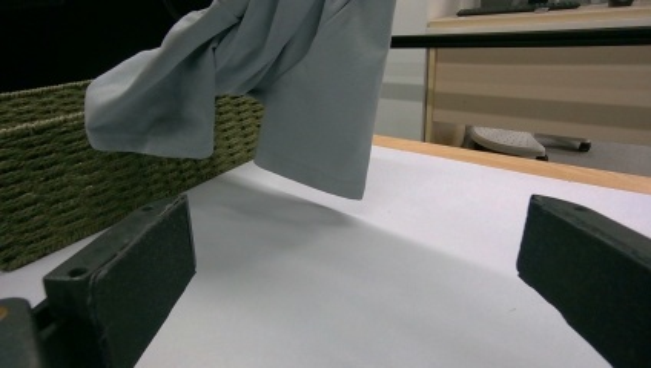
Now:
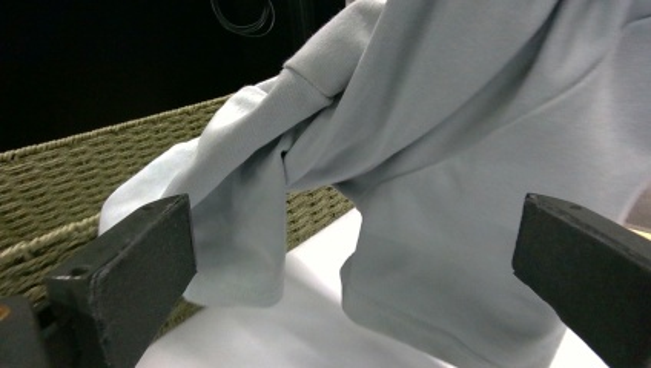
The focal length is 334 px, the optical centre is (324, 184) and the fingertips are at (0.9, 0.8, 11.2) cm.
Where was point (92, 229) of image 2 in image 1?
[78, 121]
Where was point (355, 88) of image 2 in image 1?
[250, 12]
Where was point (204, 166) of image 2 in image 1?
[165, 56]
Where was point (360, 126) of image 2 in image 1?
[255, 37]
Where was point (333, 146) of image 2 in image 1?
[241, 49]
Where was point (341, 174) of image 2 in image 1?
[248, 71]
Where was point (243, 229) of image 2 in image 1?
[188, 102]
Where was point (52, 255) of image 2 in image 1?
[48, 136]
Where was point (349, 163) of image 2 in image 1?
[251, 63]
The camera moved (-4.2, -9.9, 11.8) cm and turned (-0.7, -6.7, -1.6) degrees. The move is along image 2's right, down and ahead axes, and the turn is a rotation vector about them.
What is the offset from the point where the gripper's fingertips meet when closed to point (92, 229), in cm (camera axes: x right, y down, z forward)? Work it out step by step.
In image 1: (78, 121)
Lens distortion: small
Corrected for the turn = (78, 121) rotated by (0.7, 6.7, 1.6) degrees = (135, 116)
Disparity in y = 116 − 229 = -113 px
Pixels from centre = 116 − 184 = -68 px
Depth = (focal length × move down − pixels from centre × move ahead) ÷ disparity = (334 × (-9.9) − (-68) × 11.8) ÷ (-113) = (-3306.6 − (-802.4)) ÷ (-113) = -2504.2 ÷ (-113) = 22.2 cm
Right of the camera = (x − centre x) × depth ÷ focal length = (92 − 324) × 22.2 ÷ 334 = -15.4 cm
Down from the camera = (y − centre y) × depth ÷ focal length = (229 − 184) × 22.2 ÷ 334 = 3.0 cm
Offset = (right, down, depth) − fingertips = (-15.4, 3.0, 22.2) − (0.9, 0.8, 11.2) = (-16.3, 2.2, 11.0) cm
Would closing now pinch that exact spot? no
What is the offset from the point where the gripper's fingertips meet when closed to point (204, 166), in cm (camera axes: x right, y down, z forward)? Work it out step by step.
In image 1: (165, 56)
Lens distortion: small
Corrected for the turn = (165, 56) rotated by (0.7, 6.7, 1.6) degrees = (213, 54)
Disparity in y = 54 − 166 = -112 px
Pixels from centre = 54 − 184 = -130 px
Depth = (focal length × move down − pixels from centre × move ahead) ÷ disparity = (334 × (-9.9) − (-130) × 11.8) ÷ (-112) = (-3306.6 − (-1534)) ÷ (-112) = -1772.6 ÷ (-112) = 15.8 cm
Right of the camera = (x − centre x) × depth ÷ focal length = (204 − 324) × 15.8 ÷ 334 = -5.7 cm
Down from the camera = (y − centre y) × depth ÷ focal length = (166 − 184) × 15.8 ÷ 334 = -0.9 cm
Offset = (right, down, depth) − fingertips = (-5.7, -0.9, 15.8) − (0.9, 0.8, 11.2) = (-6.6, -1.7, 4.6) cm
Would closing now pinch that exact spot? no
